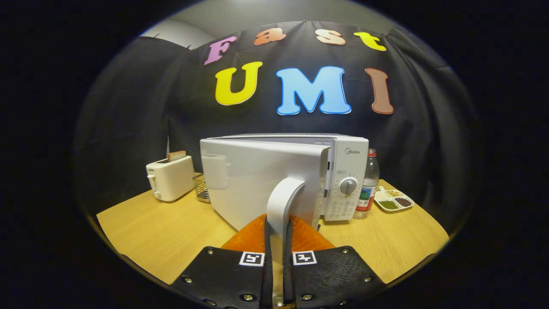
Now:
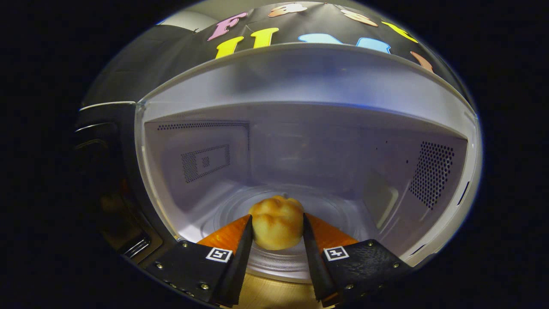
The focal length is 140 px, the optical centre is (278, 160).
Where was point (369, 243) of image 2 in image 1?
on the gripper
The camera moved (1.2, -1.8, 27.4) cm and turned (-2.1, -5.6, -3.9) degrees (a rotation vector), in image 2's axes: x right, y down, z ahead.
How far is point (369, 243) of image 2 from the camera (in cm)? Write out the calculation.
Same point in image 1: it moves with the camera, so can't triangulate
Estimated depth ≈ 6.0 cm
